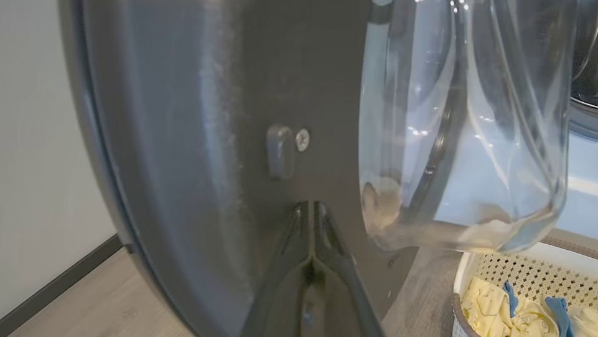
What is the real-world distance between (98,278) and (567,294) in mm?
1030

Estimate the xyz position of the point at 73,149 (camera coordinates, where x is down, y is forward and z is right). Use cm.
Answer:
(-4.1, 69.1, -50.0)

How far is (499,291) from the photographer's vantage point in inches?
19.16

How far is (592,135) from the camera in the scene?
1.293 ft

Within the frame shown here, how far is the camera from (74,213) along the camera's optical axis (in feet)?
2.403

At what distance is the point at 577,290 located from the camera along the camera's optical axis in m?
0.461

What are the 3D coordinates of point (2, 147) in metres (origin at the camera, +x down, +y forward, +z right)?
(-0.038, 0.565, -0.547)

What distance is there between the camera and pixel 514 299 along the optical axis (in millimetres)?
483

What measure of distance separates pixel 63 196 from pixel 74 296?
0.269m

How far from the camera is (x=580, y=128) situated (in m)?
0.398

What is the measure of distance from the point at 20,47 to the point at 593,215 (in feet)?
3.331

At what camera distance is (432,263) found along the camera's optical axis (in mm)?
646

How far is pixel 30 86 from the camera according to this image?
0.583 metres

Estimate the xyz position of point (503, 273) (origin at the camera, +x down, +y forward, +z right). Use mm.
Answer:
(188, 522, 367)

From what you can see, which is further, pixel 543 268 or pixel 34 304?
pixel 34 304

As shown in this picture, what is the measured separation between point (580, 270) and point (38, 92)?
101.8 centimetres

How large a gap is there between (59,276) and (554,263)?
103.7 centimetres

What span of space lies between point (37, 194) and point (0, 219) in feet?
0.252

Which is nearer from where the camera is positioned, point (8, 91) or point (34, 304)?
point (8, 91)

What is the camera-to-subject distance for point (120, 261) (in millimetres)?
847
